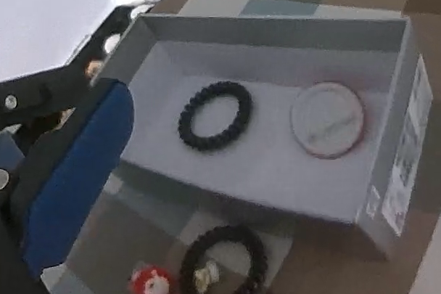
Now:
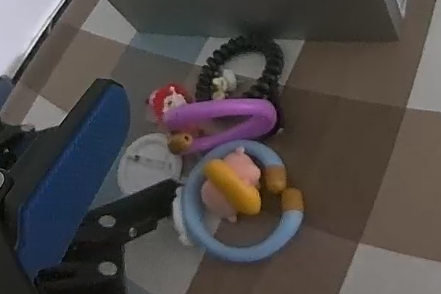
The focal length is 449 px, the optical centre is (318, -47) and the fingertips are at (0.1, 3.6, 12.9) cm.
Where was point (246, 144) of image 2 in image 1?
out of view
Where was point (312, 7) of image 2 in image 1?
[299, 230]
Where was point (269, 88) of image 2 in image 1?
out of view
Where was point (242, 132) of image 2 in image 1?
out of view
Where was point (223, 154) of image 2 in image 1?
out of view
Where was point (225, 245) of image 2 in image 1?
out of view
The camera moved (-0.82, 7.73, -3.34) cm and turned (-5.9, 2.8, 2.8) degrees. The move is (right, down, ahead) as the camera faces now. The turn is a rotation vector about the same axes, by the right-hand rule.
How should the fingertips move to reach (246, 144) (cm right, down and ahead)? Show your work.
Match in image 1: out of view, so can't triangulate
Depth by eye ≈ 19.2 cm
Right of the camera ≈ -3.3 cm
Down from the camera ≈ 8.8 cm
Offset = (right, down, depth) - fingertips = (-3.3, 8.8, 19.2) - (0.1, 3.6, 12.9) = (-3.4, 5.2, 6.3) cm
Between the fingers? no
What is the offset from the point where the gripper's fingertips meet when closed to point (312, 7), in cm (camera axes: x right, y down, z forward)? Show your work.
Match in image 1: (299, 230)
Lens distortion: too large to triangulate
Depth by eye ≈ 21.0 cm
Right of the camera = (x - centre x) * depth / focal length = (312 - 318) * 21.0 / 449 = -0.3 cm
Down from the camera = (y - centre y) * depth / focal length = (7 - (-47)) * 21.0 / 449 = 2.5 cm
Offset = (right, down, depth) - fingertips = (-0.3, 2.5, 21.0) - (0.1, 3.6, 12.9) = (-0.4, -1.1, 8.1) cm
Between the fingers? no
